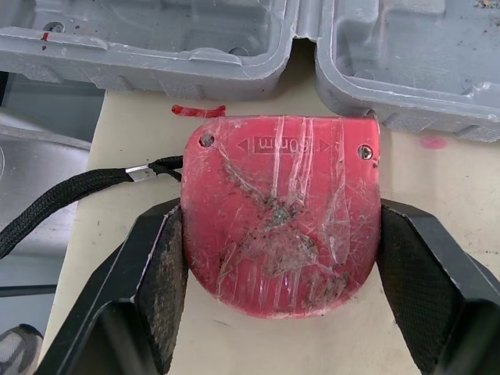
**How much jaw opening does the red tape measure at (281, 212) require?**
Something like 0.057 metres.

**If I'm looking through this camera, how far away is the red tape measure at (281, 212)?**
Close to 0.086 metres.

